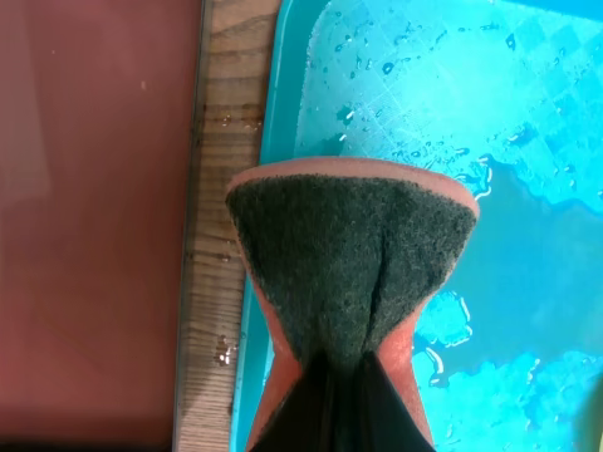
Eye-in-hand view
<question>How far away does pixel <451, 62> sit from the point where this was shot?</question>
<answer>about 18.5cm</answer>
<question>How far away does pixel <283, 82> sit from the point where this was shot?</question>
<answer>about 18.6cm</answer>
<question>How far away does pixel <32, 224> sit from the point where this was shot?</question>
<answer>about 21.1cm</answer>
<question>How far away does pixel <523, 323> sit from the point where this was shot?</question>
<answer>about 21.7cm</answer>
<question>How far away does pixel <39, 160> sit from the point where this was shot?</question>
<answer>about 20.3cm</answer>
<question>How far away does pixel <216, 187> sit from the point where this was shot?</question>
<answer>about 20.6cm</answer>
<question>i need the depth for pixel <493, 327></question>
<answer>about 21.8cm</answer>
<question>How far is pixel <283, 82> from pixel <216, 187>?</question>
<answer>about 6.0cm</answer>
